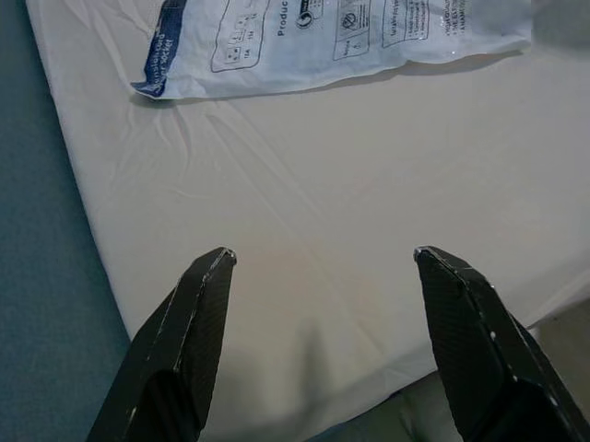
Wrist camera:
Quick one: depth of the point at x=238, y=17 in mm? Tell me briefly.
Answer: Estimated at 335 mm.
Does the camera see the point at x=158, y=184 from a shorter distance than the point at x=344, y=315? Reply YES or NO.
Answer: NO
Find the distance between the point at x=85, y=88 and the point at x=571, y=304. Answer in mm. Tell me briefly.
Answer: About 464 mm apart.
As seen in the photo, which lies farther from the camera: the point at x=571, y=304 or the point at x=332, y=65? Tell me briefly.
Answer: The point at x=332, y=65 is the more distant one.
Please report the distance between the lens and the point at x=86, y=103. Answer in mm. Tell me briefly.
Answer: Roughly 395 mm from the viewpoint.
What distance is the point at x=85, y=88 from the camera at in mm? Tell me briefly.
Answer: Maybe 403 mm.
How far is the point at x=344, y=315 to the point at x=86, y=103 in mm? Tell me briefly.
Answer: The distance is about 350 mm.
